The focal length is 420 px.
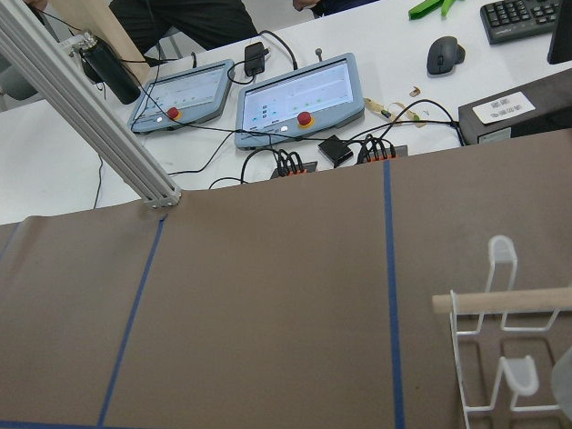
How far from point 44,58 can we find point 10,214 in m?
0.790

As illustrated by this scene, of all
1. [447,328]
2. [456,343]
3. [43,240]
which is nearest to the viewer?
[456,343]

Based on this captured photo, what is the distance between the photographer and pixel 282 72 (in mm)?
1091

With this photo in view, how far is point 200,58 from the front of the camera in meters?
1.280

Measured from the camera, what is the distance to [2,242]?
899 millimetres

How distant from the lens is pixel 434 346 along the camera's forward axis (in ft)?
1.540

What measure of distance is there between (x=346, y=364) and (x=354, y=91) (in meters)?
0.596

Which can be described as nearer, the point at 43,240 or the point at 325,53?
the point at 43,240

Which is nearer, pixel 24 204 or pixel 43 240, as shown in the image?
pixel 43 240

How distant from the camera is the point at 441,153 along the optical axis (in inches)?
24.54

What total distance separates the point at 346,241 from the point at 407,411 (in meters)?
0.231

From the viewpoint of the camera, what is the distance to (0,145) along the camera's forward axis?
1436mm

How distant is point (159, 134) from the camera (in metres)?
1.124

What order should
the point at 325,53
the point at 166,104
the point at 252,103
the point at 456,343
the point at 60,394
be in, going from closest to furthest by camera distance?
the point at 456,343, the point at 60,394, the point at 252,103, the point at 325,53, the point at 166,104

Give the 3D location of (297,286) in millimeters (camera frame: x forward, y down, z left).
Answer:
(578, 99, -16)

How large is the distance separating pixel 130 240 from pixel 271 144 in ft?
1.135

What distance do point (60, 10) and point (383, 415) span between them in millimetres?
1275

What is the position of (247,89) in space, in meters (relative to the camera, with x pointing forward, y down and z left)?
(1.043, -0.311, 0.095)

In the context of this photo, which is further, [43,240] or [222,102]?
[222,102]

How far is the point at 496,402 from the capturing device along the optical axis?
0.415 meters

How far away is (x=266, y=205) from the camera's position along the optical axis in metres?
0.687

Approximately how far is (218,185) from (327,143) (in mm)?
255

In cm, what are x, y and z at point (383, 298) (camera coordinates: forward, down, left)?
(52.5, 10.5, -12.1)
